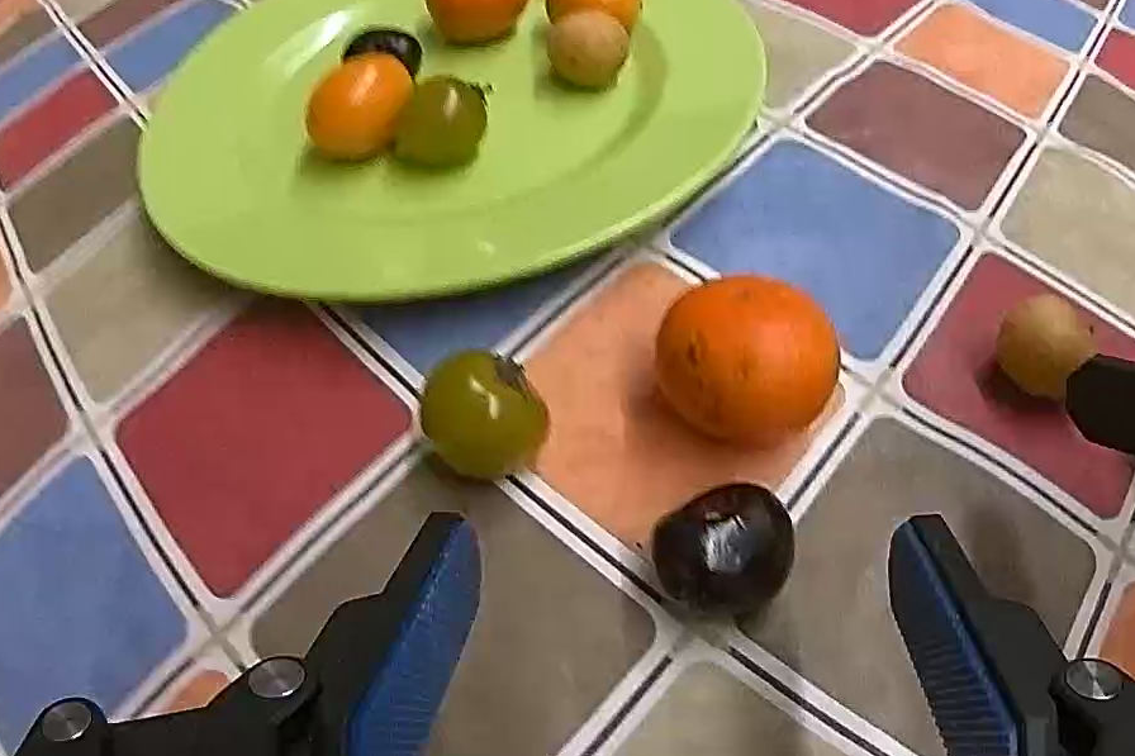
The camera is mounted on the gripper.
Prompt: If the arm picks up objects in order from the left of the image to the right, which does it grab first, the tan fruit at (1045, 345) or the dark plum?
Response: the dark plum

Prompt: If you extend the line from the tan fruit at (1045, 345) through the dark plum beyond the dark plum, does it keep heading left or right horizontally?
Response: left

Prompt: Sorting the green tomato at (481, 414) and the dark plum by pixel row counted from the top, smallest first, which ends up first in the list: the dark plum or the green tomato at (481, 414)?
Response: the green tomato

